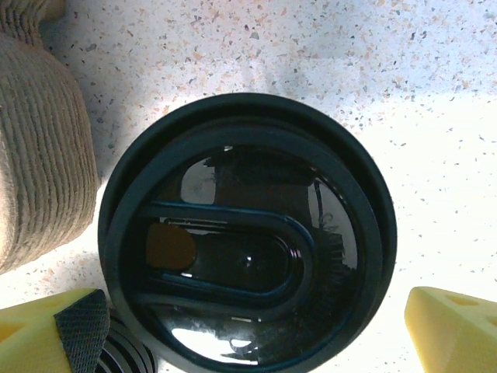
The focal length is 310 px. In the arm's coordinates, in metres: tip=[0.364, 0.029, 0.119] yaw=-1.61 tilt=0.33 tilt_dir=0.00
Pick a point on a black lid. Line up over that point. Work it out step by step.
Black lid: pixel (248, 234)
Spot straight below the gripper: (254, 302)
Error right in the image ≈ -0.001 m
Error up in the image ≈ 0.022 m
Image right, in the arm's axes = (cos(yaw), sin(yaw)) = (cos(-1.61), sin(-1.61)) = (-0.039, -0.999)
Image up, in the arm's axes = (-sin(yaw), cos(yaw)) = (0.999, -0.039)
Move = error right · image right + error up · image up = -0.001 · (-0.039, -0.999) + 0.022 · (0.999, -0.039) = (0.022, 0.000) m
Target = tip + move = (0.364, 0.029) + (0.022, 0.000) = (0.386, 0.029) m
Length of the move = √(0.022² + 0.000²) = 0.022 m
Lined up to begin with (within 0.02 m)? 0.022 ≥ 0.02, so no
